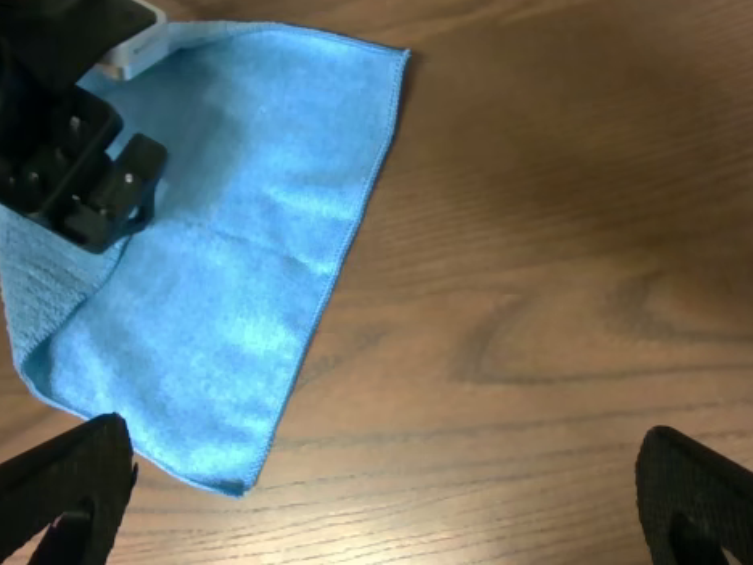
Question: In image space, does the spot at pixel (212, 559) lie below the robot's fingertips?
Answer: yes

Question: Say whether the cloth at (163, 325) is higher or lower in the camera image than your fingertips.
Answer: higher

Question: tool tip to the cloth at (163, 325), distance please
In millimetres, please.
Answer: 274 millimeters

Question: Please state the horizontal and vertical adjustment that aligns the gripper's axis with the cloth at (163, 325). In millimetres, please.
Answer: 140 millimeters to the left, 97 millimeters down

